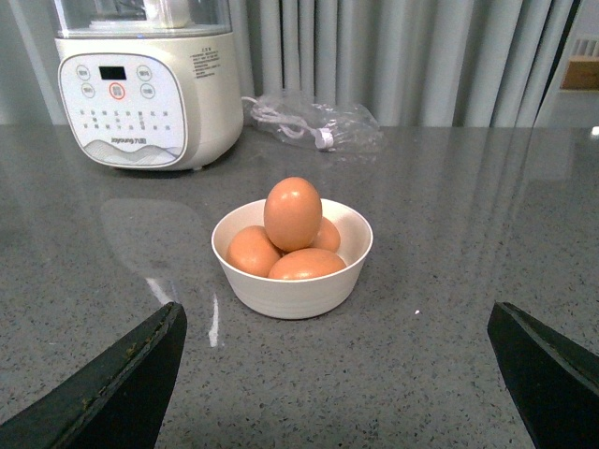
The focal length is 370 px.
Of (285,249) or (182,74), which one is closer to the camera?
(285,249)

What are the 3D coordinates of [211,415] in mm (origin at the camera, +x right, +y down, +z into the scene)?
(-49, 103, 204)

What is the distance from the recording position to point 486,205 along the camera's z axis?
16.50 inches

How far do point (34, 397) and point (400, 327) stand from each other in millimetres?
231

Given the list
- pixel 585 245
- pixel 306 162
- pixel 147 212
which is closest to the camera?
pixel 585 245

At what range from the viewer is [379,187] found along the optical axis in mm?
465

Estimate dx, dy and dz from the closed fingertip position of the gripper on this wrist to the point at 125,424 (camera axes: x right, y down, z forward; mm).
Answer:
(-43, 17, -26)

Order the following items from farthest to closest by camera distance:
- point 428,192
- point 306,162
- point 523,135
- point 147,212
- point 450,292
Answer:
point 523,135 > point 306,162 > point 428,192 > point 147,212 > point 450,292

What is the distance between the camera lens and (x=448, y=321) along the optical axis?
264 millimetres

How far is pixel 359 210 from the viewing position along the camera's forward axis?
41.0 centimetres

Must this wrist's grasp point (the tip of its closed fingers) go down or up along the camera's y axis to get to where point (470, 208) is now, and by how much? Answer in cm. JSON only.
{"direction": "up", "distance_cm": 4.6}

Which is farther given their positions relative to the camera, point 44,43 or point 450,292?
point 44,43

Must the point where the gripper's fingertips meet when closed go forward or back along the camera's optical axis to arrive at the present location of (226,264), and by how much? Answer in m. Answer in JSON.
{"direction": "forward", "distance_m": 0.146}

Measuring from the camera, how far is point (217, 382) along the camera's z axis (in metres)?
0.223

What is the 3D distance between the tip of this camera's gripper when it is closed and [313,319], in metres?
0.172

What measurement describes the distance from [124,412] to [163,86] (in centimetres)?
41.4

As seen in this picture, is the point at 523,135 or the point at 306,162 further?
the point at 523,135

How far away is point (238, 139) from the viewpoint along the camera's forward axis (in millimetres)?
637

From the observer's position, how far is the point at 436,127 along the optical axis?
2.263ft

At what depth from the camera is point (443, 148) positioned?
1.944ft

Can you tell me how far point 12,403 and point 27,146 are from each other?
57.3 centimetres

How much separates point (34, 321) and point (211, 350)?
13.8 cm

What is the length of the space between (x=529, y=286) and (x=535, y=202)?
0.560 ft

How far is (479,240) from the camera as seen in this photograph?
0.355 metres

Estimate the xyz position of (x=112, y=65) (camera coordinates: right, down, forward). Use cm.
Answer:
(-21.0, -18.4, 41.2)

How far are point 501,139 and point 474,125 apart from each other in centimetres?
9.7

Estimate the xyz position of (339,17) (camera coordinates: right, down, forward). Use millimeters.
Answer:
(64, -351, 611)
